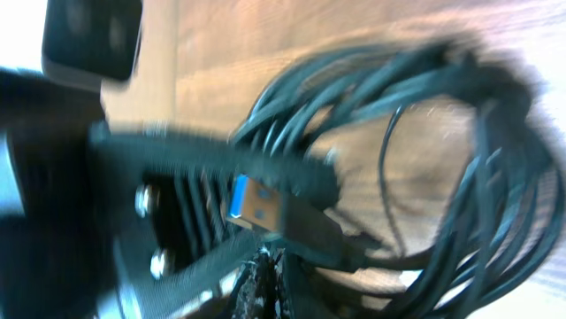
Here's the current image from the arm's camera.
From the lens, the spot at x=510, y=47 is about 23.7cm away.
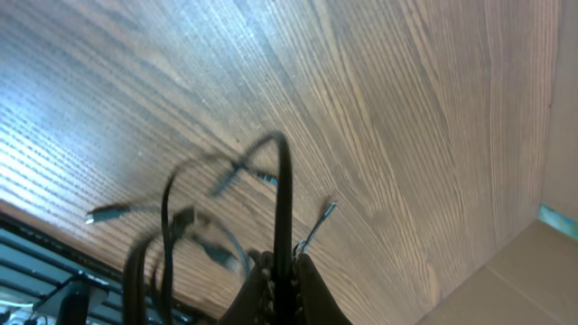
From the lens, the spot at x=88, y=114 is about 26.0cm away.
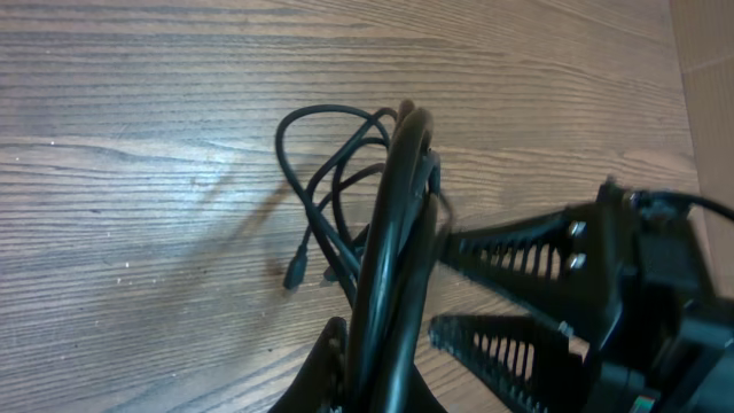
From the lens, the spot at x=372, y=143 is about 34.7cm away.
